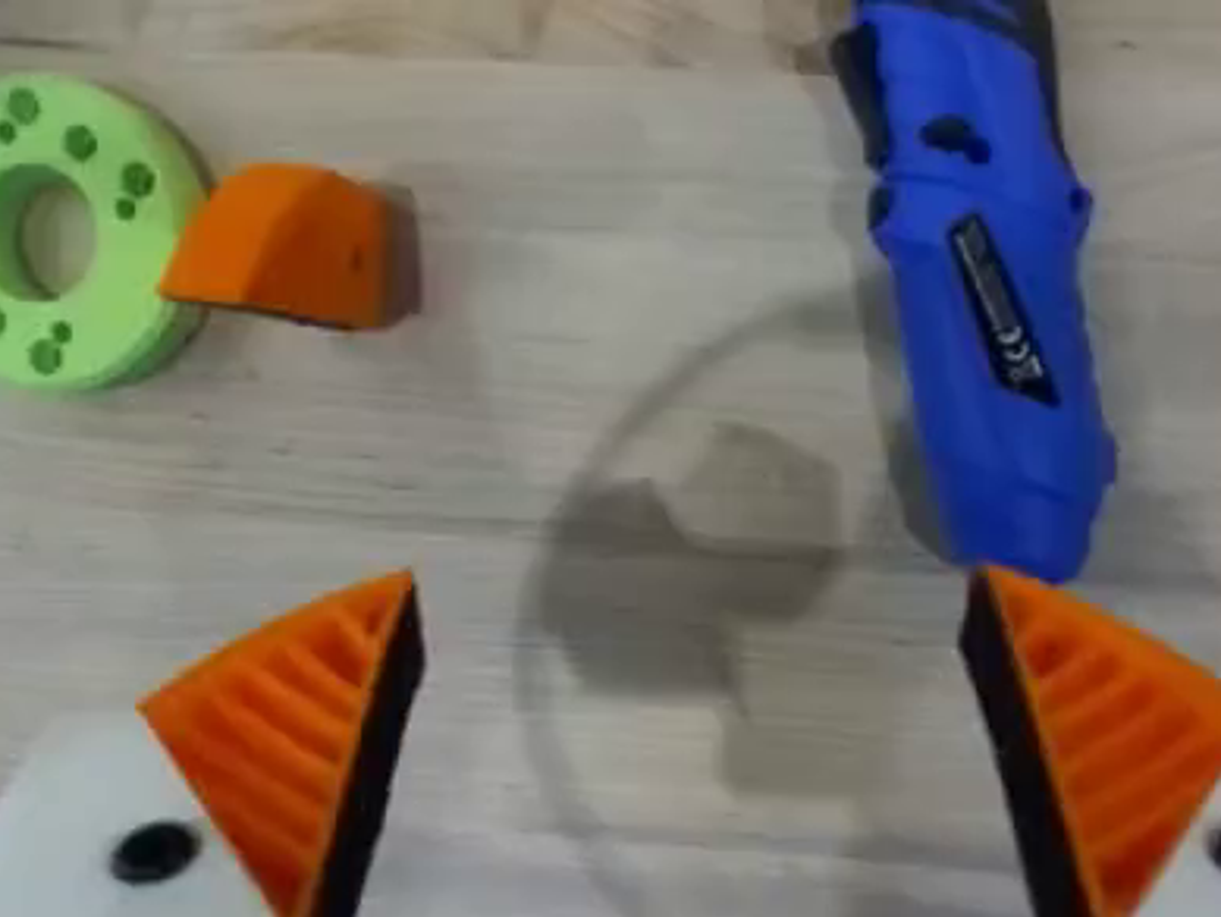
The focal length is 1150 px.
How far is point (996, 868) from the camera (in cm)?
34.2
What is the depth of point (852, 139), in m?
0.32
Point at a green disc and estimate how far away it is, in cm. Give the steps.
Location: (29, 230)
Endpoints: (39, 383), (60, 73)
Size in the image = sqrt((60 - 39)**2 + (383 - 73)**2) = 311 px
Physical size ~ 8.6 cm
Depth = focal length * physical size / size in the image = 1150 * 8.6 / 311 = 31.8 cm
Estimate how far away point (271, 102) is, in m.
0.33
